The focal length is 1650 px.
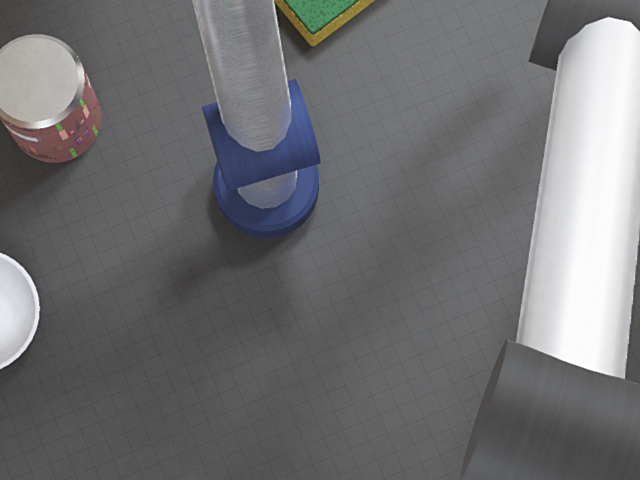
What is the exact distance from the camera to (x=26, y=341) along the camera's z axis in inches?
50.60

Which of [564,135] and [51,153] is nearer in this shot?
[564,135]

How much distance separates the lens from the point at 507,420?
819mm

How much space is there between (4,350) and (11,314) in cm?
3.0

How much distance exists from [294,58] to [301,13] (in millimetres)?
45

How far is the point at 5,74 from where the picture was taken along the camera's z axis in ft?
4.065

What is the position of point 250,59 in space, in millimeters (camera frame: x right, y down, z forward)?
(-44, -114, 1041)

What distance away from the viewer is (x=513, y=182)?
4.387ft

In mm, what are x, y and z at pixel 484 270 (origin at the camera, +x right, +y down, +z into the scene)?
(132, 24, 1322)

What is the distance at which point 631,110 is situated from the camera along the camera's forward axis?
956 mm

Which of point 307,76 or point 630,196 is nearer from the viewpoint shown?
point 630,196

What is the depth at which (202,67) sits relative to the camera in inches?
53.38

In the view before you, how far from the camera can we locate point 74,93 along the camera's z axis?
1.236 meters

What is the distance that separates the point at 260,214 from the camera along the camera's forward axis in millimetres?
1295

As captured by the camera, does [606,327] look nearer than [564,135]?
Yes

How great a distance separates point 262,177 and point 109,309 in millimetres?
219

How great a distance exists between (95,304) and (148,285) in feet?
0.146
